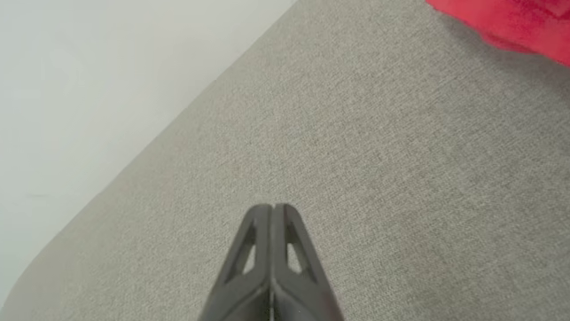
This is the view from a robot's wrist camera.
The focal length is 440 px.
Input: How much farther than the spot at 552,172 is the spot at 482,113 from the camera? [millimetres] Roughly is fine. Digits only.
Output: 29
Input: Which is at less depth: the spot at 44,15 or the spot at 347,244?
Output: spot at 347,244
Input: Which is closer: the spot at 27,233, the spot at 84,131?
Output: spot at 84,131
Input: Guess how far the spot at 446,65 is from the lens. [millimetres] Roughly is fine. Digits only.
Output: 208
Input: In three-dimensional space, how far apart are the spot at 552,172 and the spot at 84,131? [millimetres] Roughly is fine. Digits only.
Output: 665
